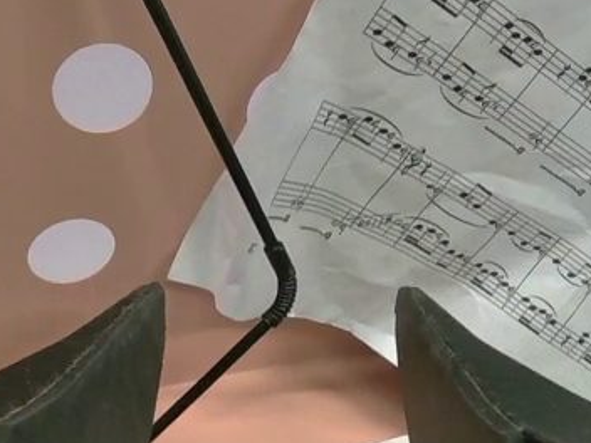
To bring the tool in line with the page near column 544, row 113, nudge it right.
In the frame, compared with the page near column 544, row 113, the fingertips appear lower.
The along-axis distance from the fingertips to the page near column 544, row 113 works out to 5.0cm.
